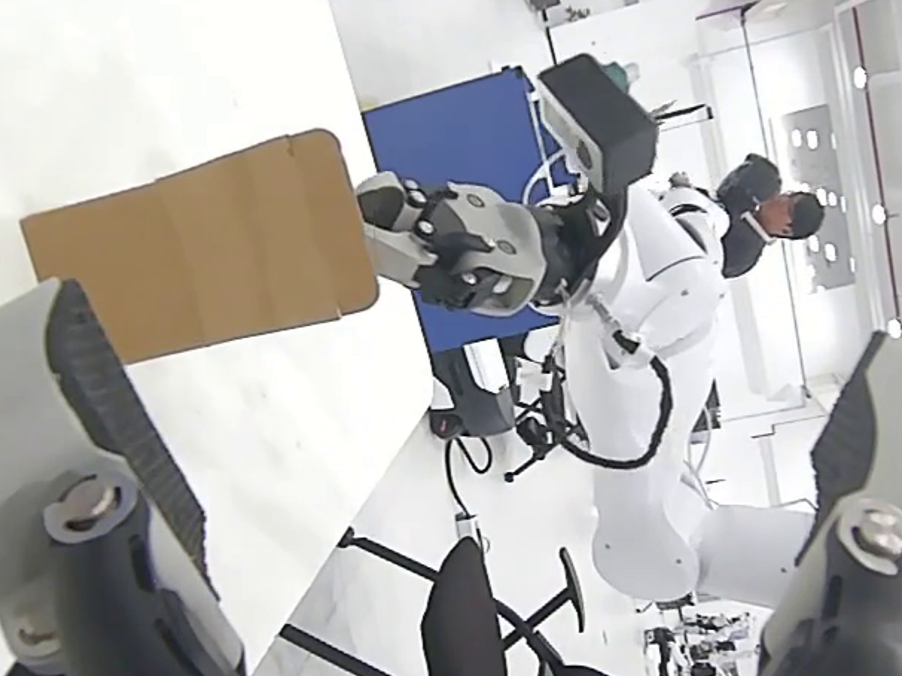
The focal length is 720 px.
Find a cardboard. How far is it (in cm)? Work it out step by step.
Pixel: (241, 243)
Endpoints: (175, 173), (226, 339)
Span in the image = √((226 - 175)² + (339 - 173)²) = 174 px
Real span ≈ 7.8 cm
Depth = focal length × real span / span in the image = 720 × 7.8 / 174 = 32.3 cm
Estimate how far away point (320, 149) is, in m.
0.31
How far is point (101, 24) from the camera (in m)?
0.43
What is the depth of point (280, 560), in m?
0.50
